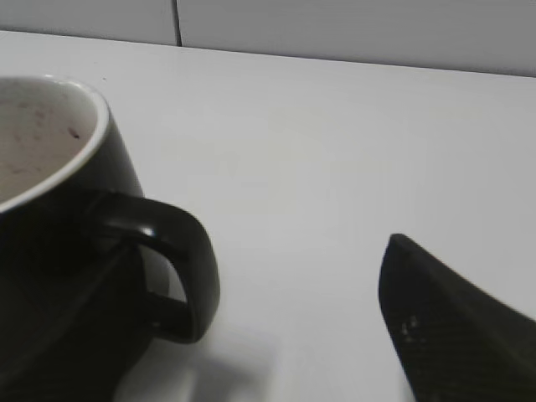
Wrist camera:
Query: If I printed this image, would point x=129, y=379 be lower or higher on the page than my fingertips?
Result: Lower.
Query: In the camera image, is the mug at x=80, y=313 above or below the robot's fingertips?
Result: Below.
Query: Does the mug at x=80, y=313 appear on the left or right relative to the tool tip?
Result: Left.
